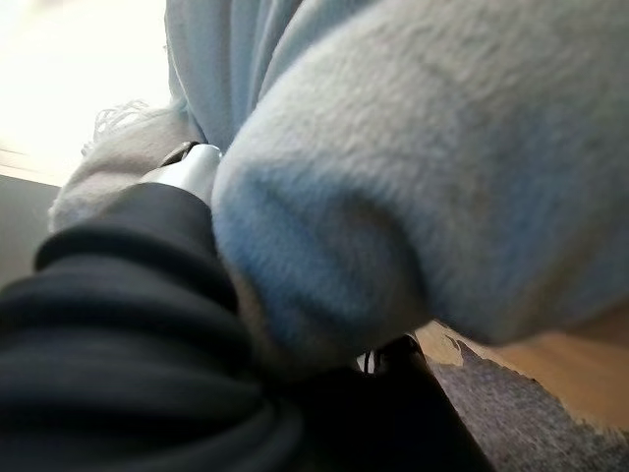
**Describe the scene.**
A large piece of soft, fuzzy pale blue-grey fabric fills much of the view, with a fringe visible at the left. A dark ribbed sleeve-like part with a silvery end reaches in from the lower left. Below are a grey textured rug and a light brown wood-like surface, with bright light at the upper left.

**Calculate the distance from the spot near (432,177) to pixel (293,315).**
3.7 cm

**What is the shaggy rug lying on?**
The wooden floor

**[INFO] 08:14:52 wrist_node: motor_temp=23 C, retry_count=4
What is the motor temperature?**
23 C

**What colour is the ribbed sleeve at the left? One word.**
Black

